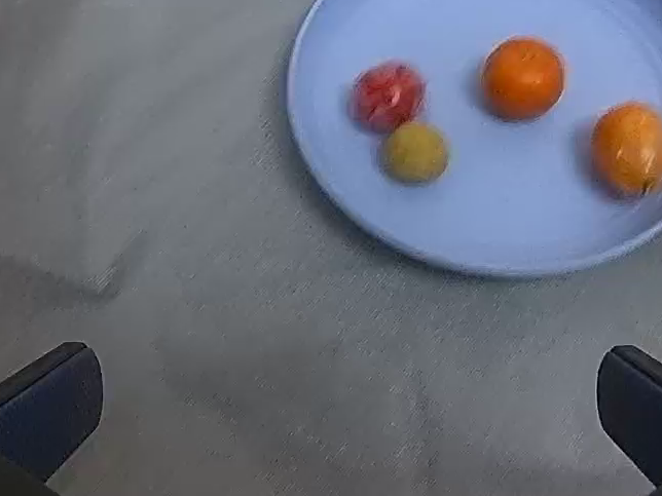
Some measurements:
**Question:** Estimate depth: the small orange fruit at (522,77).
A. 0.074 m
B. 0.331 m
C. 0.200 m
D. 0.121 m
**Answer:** B. 0.331 m

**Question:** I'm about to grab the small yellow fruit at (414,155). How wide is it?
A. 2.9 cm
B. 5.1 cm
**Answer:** A. 2.9 cm

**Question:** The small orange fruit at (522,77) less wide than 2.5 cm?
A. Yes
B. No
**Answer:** B. No

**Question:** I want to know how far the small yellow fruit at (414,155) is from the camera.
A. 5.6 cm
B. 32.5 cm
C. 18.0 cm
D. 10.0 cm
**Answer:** B. 32.5 cm

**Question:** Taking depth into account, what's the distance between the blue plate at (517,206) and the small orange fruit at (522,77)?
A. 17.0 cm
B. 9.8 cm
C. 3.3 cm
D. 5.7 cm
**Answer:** D. 5.7 cm

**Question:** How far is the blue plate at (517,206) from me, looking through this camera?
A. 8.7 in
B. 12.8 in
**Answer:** B. 12.8 in

